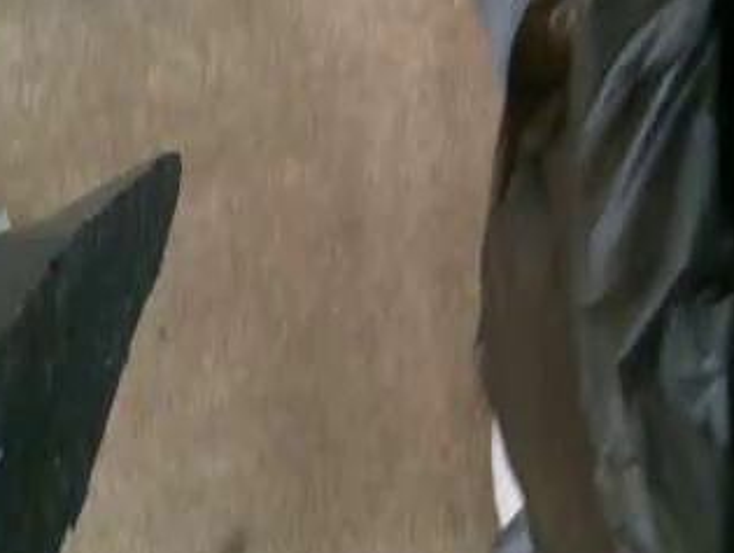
Comparing how far pixel x=422, y=180 and pixel x=690, y=99 are from the camera, the nearer is pixel x=690, y=99.
Comparing how far pixel x=688, y=26 and pixel x=248, y=3 are from the camera, the nearer is pixel x=688, y=26.
The straight-line distance between pixel x=688, y=26 and pixel x=248, y=3 is three hundred fifty-four millimetres.
Pixel x=236, y=274 sits four hundred fifty-eight millimetres from the camera.
In camera coordinates, pixel x=311, y=82 has a depth of four hundred eighty-seven millimetres.
